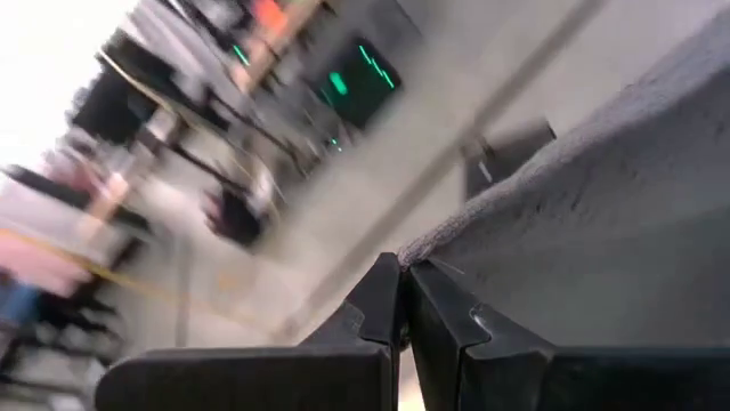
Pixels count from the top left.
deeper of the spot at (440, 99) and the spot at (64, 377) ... The spot at (64, 377)
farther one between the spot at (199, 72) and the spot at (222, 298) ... The spot at (222, 298)
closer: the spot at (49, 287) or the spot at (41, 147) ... The spot at (41, 147)
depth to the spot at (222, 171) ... 10 feet
